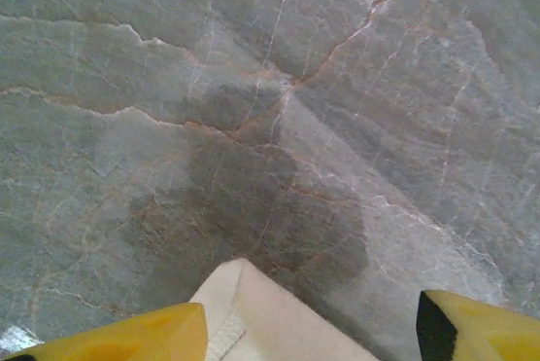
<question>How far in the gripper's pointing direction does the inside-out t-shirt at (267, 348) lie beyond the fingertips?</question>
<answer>For the fingertips to be even with the inside-out t-shirt at (267, 348), the arm must advance 0.015 m.</answer>
